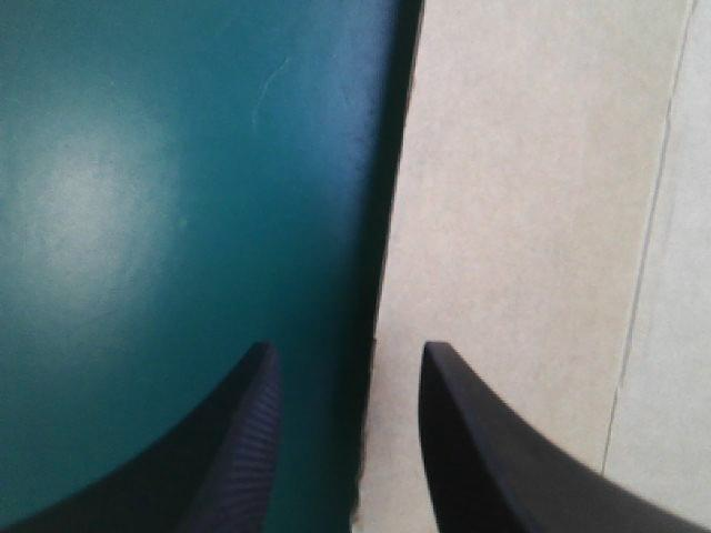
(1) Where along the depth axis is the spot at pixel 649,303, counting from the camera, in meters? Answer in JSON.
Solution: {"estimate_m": 0.191}
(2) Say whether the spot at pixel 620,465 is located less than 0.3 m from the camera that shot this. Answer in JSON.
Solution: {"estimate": true}
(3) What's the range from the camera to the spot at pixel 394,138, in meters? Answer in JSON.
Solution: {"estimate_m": 0.179}
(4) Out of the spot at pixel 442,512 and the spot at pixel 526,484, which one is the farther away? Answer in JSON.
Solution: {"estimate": "spot at pixel 442,512"}
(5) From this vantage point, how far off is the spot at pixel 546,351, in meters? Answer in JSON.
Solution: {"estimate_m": 0.174}
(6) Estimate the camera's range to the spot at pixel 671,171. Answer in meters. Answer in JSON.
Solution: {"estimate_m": 0.188}
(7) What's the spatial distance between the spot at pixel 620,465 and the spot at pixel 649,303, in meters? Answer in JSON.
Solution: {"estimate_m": 0.058}
